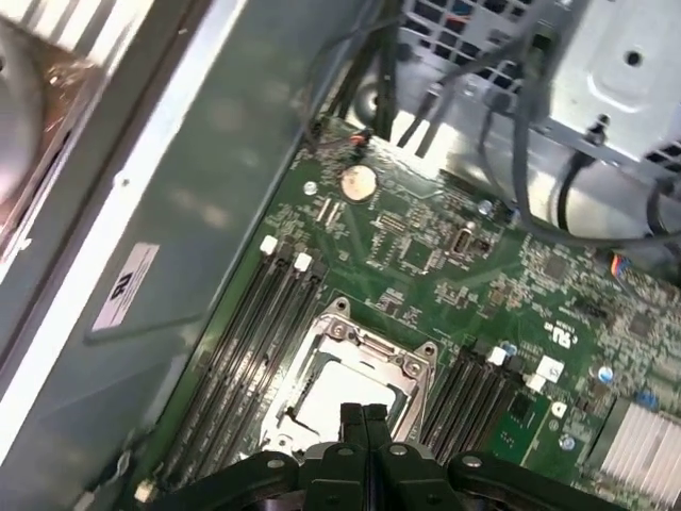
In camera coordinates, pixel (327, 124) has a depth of 0.245 meters.
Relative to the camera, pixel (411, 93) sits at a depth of 0.264 meters.
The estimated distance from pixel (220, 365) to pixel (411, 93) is 0.201 meters.
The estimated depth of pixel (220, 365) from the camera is 0.239 meters.
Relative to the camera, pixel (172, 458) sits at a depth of 0.235 meters.
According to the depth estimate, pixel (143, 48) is 0.095 meters from the camera.
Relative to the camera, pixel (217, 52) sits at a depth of 0.096 meters.
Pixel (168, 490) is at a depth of 0.227 meters.
